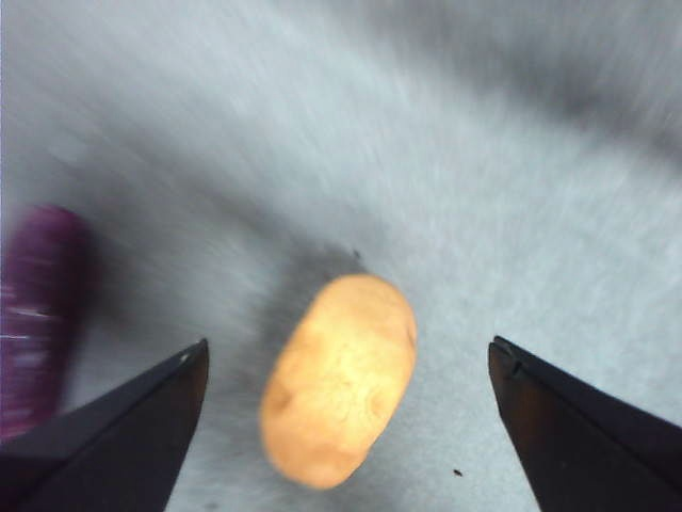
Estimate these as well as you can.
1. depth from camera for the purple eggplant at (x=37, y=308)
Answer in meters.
0.226 m
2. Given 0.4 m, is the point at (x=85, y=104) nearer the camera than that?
yes
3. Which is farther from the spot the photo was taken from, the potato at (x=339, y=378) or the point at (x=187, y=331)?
the point at (x=187, y=331)
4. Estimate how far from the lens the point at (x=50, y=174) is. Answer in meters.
0.266 m
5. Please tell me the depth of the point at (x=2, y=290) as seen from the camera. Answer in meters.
0.222 m
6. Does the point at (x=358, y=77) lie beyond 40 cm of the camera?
no
